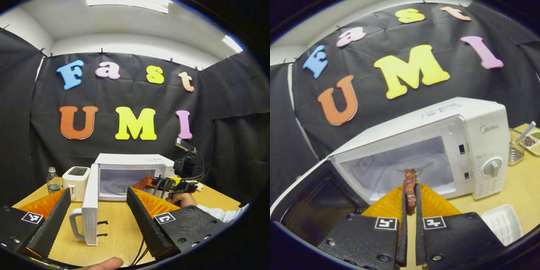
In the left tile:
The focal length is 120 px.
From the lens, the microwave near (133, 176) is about 57 cm away.
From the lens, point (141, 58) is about 99 cm away.
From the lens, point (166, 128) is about 98 cm away.
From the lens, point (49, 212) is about 7 cm away.
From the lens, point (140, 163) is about 52 cm away.
